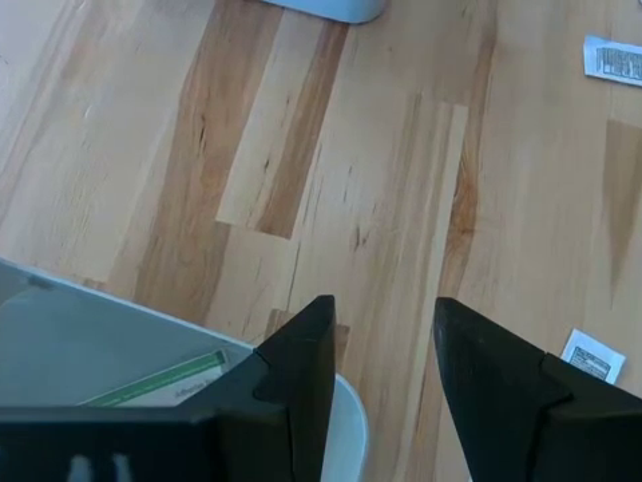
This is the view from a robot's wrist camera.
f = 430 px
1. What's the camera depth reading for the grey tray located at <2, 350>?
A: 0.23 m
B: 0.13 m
A: 0.23 m
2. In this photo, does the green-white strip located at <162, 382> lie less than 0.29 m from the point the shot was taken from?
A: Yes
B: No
A: Yes
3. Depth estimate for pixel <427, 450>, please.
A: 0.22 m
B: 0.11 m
A: 0.22 m
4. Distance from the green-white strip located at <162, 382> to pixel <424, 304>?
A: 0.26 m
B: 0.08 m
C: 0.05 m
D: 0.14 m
D: 0.14 m
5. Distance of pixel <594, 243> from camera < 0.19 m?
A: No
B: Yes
A: No
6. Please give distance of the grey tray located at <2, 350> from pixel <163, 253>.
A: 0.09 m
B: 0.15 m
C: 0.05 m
A: 0.09 m
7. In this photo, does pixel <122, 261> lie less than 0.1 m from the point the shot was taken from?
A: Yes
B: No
B: No
